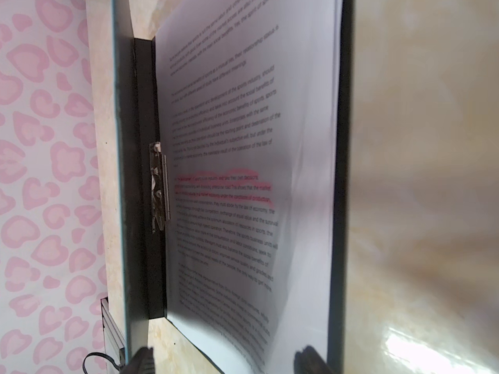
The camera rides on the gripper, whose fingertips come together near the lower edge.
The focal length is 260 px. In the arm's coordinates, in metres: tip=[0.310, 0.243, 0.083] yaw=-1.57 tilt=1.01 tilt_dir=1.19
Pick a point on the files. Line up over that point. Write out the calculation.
Files: at (236, 180)
Where the gripper would land: (334, 304)
Error right in the image ≈ -0.079 m
Error up in the image ≈ 0.057 m
Image right, in the arm's axes = (cos(yaw), sin(yaw)) = (cos(-1.57), sin(-1.57)) = (0.001, -1.000)
Image up, in the arm's axes = (-sin(yaw), cos(yaw)) = (1.000, 0.001)
Move = error right × image right + error up × image up = -0.079 × (0.001, -1.000) + 0.057 × (1.000, 0.001) = (0.057, 0.079) m
Target = tip + move = (0.310, 0.243) + (0.057, 0.079) = (0.367, 0.322) m
Length of the move = √(0.057² + 0.079²) = 0.097 m
Lined up already (within 0.02 m)? 0.097 ≥ 0.02, so no
